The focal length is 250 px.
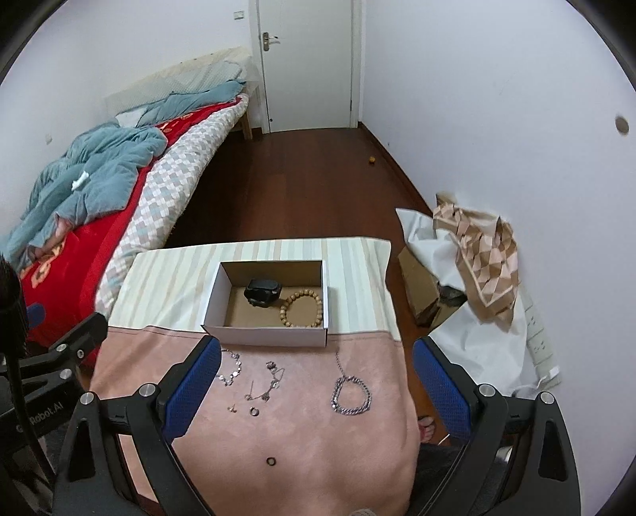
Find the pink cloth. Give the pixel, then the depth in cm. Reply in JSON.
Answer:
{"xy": [318, 437], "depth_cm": 28.1}

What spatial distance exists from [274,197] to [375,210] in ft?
1.883

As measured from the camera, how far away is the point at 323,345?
361 millimetres

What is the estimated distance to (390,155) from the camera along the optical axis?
5.099 feet

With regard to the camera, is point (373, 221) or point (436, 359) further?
point (373, 221)

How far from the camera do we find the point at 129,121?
133.6 centimetres

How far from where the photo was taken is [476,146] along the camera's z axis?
2.229ft

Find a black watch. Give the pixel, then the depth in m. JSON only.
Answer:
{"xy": [262, 291], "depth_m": 0.390}

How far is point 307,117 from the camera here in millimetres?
1999

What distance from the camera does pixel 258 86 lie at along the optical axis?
1682 mm

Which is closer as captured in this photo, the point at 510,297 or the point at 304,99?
the point at 510,297

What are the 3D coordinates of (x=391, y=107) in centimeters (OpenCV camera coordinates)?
(50.6, -109.5, 133.0)

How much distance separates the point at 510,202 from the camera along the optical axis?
22.90 inches

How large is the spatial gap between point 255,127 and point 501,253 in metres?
2.246

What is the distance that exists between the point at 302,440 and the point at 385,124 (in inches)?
73.42

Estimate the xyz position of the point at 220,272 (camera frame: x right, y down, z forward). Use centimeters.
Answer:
(-15.9, 0.4, 38.7)

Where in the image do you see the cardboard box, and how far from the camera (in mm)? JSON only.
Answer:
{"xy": [267, 337], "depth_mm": 336}

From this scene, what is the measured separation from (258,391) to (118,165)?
0.837 m

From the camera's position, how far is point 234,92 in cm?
141.6

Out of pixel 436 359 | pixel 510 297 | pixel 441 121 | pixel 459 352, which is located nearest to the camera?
pixel 436 359
